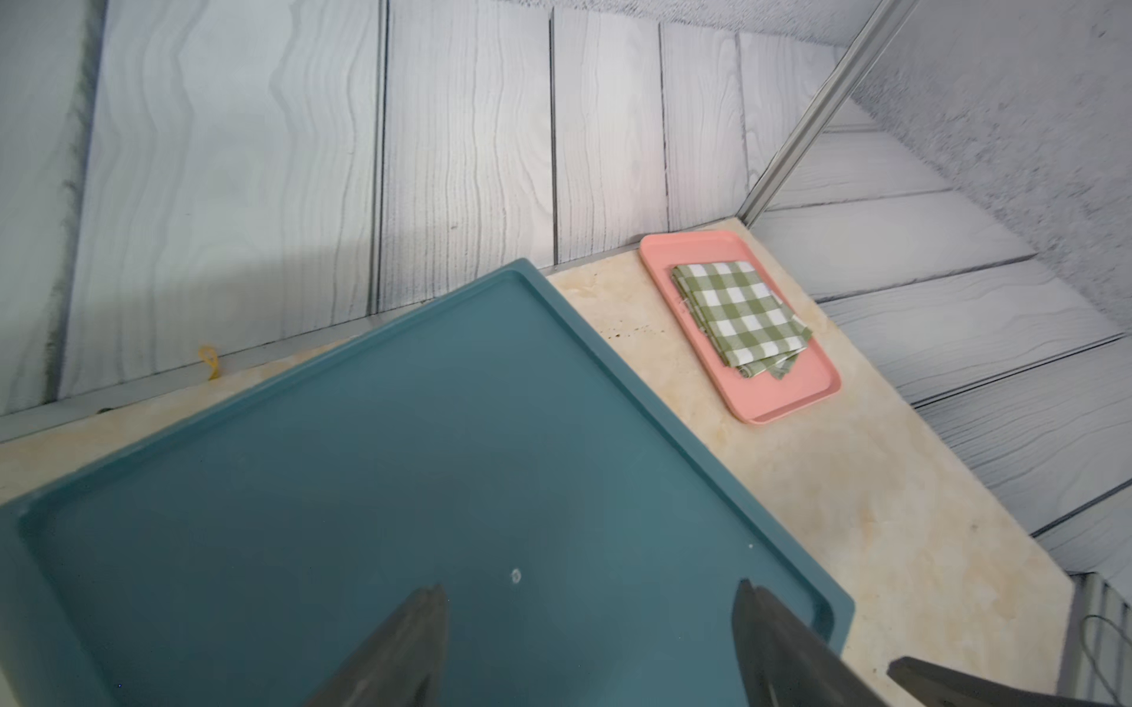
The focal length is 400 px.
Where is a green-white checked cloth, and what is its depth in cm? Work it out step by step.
Position in the image: (756, 332)
Edges: (695, 264), (788, 370)
Apparent size = √((788 − 695)² + (370 − 264)²) = 141 px
Physical size ≈ 19.3 cm
Depth = focal length × physical size / apparent size = 400 × 19.3 / 141 = 54.8 cm
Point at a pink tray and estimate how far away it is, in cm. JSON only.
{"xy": [760, 399], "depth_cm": 51.9}
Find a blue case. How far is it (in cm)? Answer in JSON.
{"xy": [469, 448], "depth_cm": 14.9}
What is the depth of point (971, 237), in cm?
55.5
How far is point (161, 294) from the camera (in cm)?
28.5
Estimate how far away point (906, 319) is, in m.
0.639
